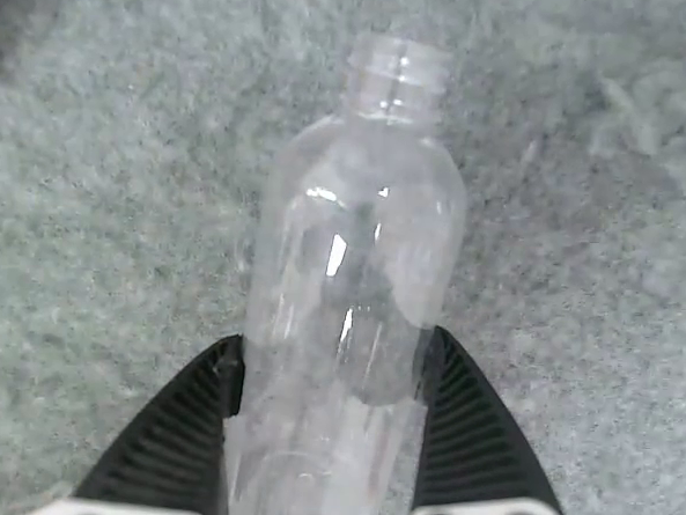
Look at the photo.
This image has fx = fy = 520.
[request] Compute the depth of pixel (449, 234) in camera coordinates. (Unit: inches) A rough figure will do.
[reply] 6 inches
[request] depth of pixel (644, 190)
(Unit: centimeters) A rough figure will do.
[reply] 16 centimeters
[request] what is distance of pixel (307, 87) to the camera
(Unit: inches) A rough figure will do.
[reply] 6 inches
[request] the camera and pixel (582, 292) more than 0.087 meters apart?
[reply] yep
